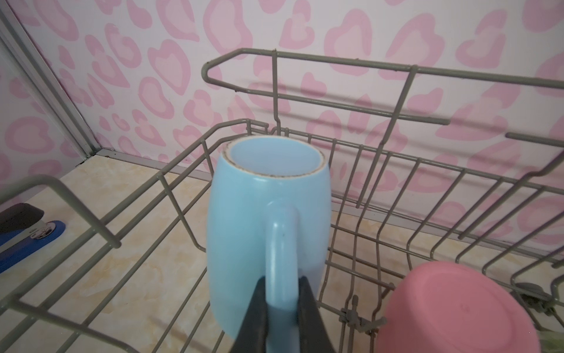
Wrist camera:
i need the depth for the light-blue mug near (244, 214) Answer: About 91 mm.
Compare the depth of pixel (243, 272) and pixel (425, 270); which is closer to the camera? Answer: Pixel (243, 272).
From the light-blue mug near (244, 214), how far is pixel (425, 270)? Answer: About 130 mm.
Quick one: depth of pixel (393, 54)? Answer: About 234 mm.
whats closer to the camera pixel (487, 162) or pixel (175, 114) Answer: Pixel (487, 162).
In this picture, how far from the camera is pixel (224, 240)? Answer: About 100 mm.
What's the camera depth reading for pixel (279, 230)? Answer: About 80 mm.
